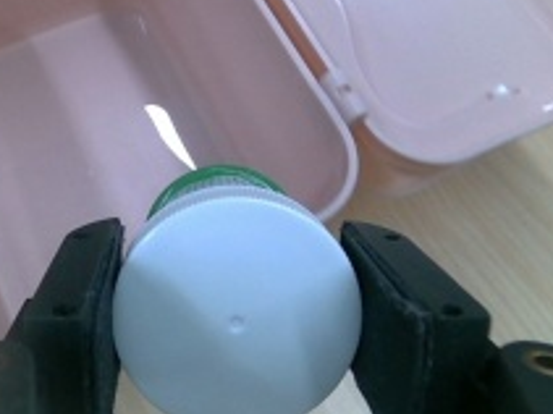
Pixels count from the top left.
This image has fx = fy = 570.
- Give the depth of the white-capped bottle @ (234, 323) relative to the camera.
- I'd estimate 8.5cm.
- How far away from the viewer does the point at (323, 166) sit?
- It's about 22.6cm away.
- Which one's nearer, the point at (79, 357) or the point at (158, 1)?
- The nearer one is the point at (79, 357).
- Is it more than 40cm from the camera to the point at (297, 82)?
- no
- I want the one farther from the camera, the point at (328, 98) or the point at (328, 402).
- The more distant is the point at (328, 402).
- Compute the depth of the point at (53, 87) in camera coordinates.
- Looks like 33.0cm.
